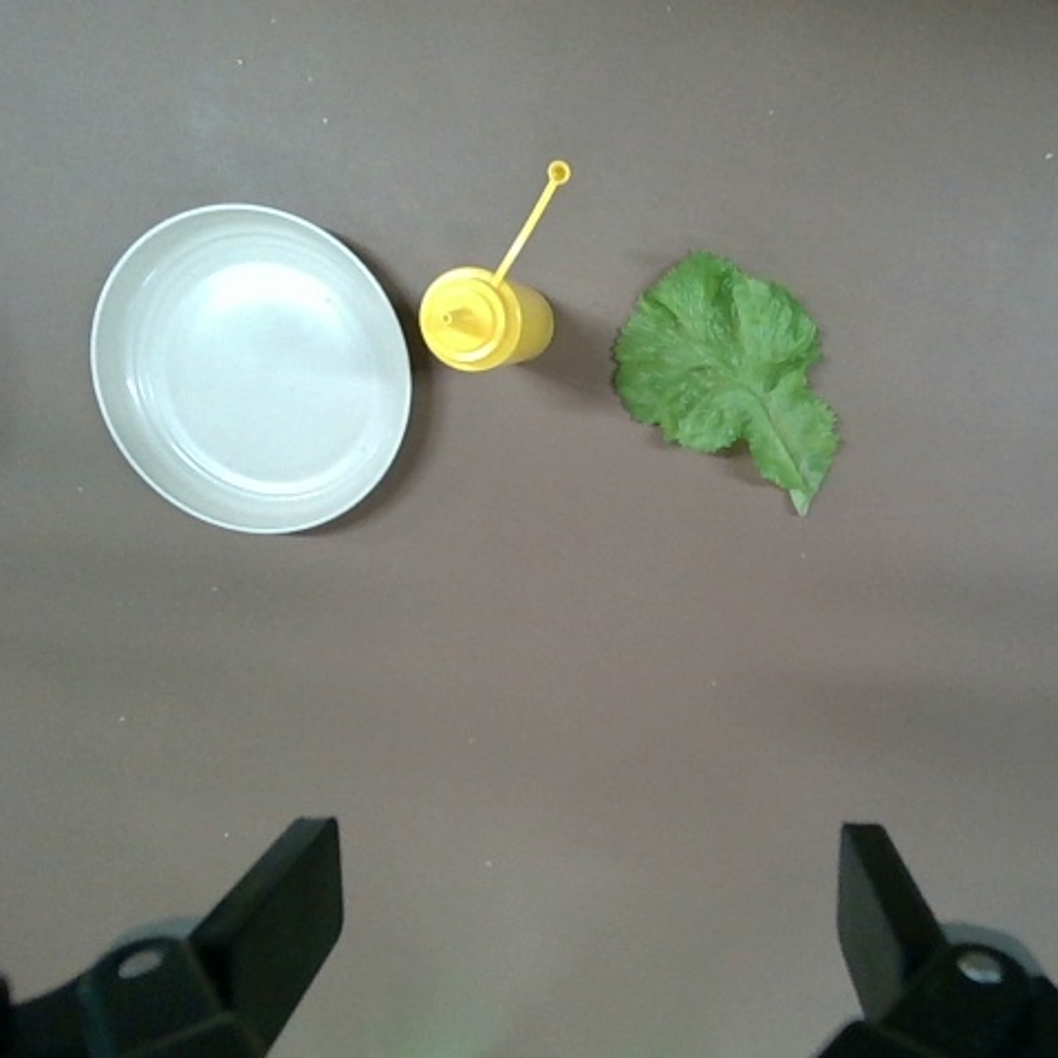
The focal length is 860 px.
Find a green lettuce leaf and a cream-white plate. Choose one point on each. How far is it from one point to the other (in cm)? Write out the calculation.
Green lettuce leaf: pixel (719, 347), depth ≈ 51.8 cm
Cream-white plate: pixel (247, 351), depth ≈ 53.3 cm
Offset across the image ≈ 29.5 cm
Depth offset = 53.3 − 51.8 = 1.5 cm
Straight-line distance = √(offset across the image² + depth offset²) = √(29.5² + 1.5²) = 29.5 cm
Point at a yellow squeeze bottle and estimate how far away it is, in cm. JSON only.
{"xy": [483, 320], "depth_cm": 38.4}
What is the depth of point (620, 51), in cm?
49.5
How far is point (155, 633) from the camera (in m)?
0.584
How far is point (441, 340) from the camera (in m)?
0.389
